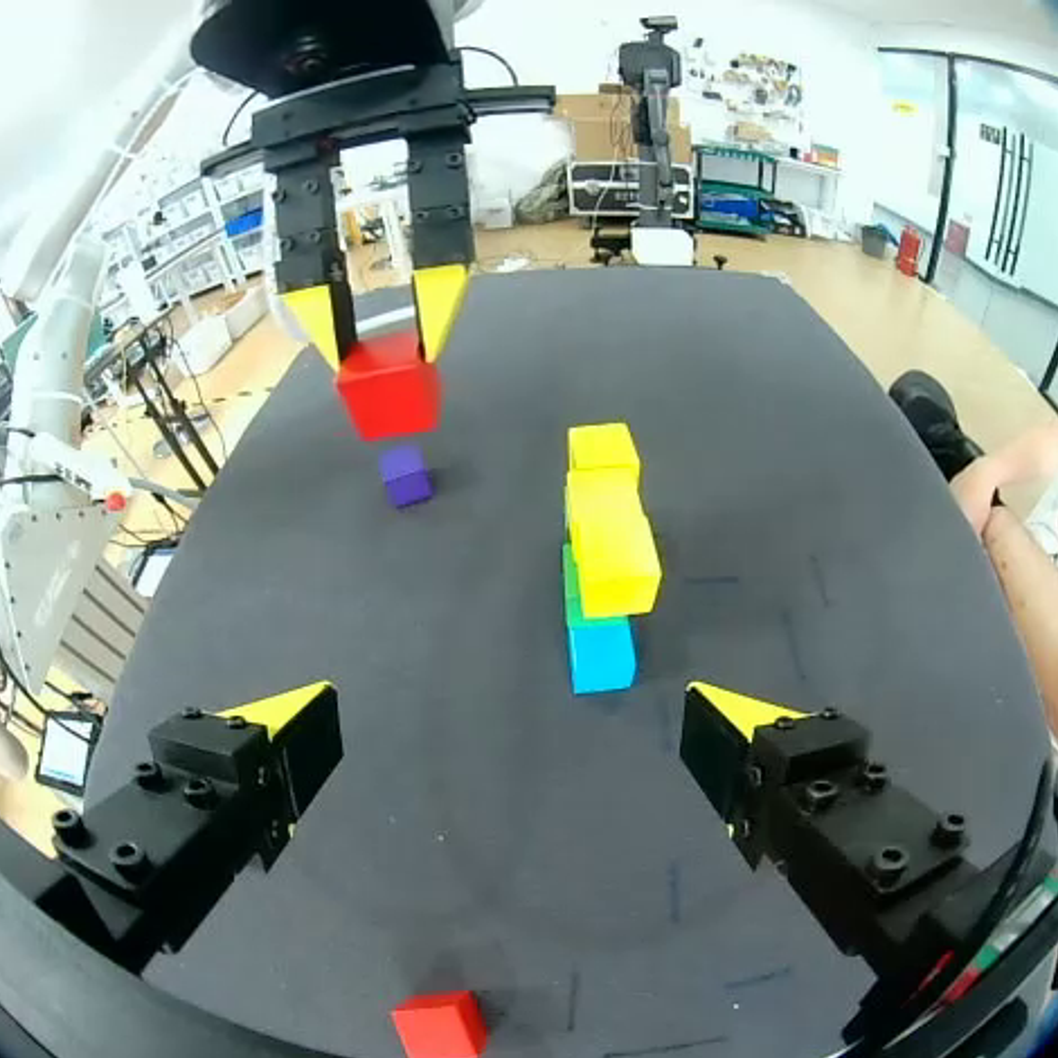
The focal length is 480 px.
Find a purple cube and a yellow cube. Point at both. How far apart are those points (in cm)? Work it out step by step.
Purple cube: at (406, 478), depth ≈ 32.2 cm
Yellow cube: at (595, 444), depth ≈ 22.8 cm
Difference in the image plane ≈ 11.7 cm
Depth difference = 32.2 − 22.8 = 9.4 cm
Straight-line distance = √(difference in the image plane² + depth difference²) = √(11.7² + 9.4²) = 15.0 cm
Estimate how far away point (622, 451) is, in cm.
22.2
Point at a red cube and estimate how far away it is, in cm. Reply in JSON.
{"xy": [386, 381], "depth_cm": 16.0}
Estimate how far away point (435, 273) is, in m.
0.15
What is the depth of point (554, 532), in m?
0.31
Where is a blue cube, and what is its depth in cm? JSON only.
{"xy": [599, 642], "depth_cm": 22.1}
